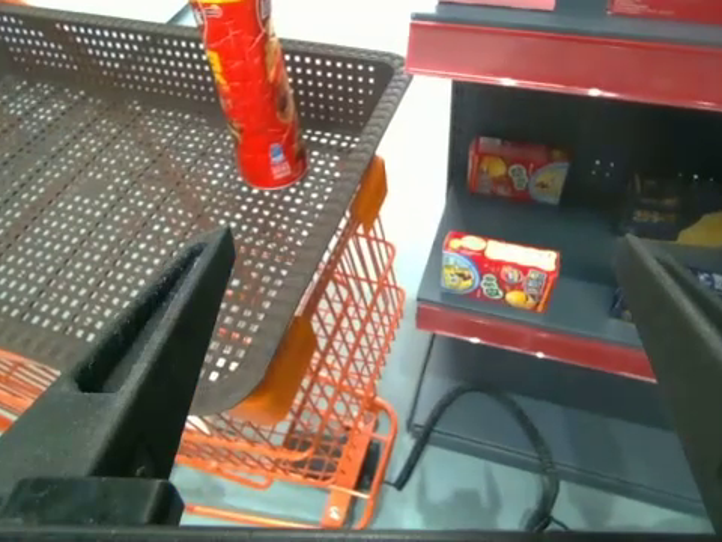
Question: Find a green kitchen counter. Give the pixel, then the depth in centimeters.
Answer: Not in the image.

